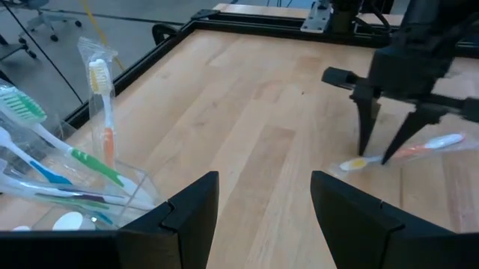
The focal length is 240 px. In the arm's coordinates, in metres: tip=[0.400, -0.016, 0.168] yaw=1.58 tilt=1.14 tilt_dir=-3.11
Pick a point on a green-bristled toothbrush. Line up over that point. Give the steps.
Green-bristled toothbrush: pixel (24, 111)
Spot straight below the gripper: below the image
Error right in the image ≈ -0.162 m
Error up in the image ≈ 0.066 m
Image right, in the arm's axes = (cos(yaw), sin(yaw)) = (cos(1.58), sin(1.58)) = (-0.009, 1.000)
Image up, in the arm's axes = (-sin(yaw), cos(yaw)) = (-1.000, -0.009)
Move = error right · image right + error up · image up = -0.162 · (-0.009, 1.000) + 0.066 · (-1.000, -0.009) = (-0.065, -0.163) m
Goal = tip + move = (0.400, -0.016) + (-0.065, -0.163) = (0.335, -0.179) m
Length of the move = √((-0.065)² + (-0.163)²) = 0.175 m
Lined up before the move (within 0.02 m)? 0.175 ≥ 0.02, so no
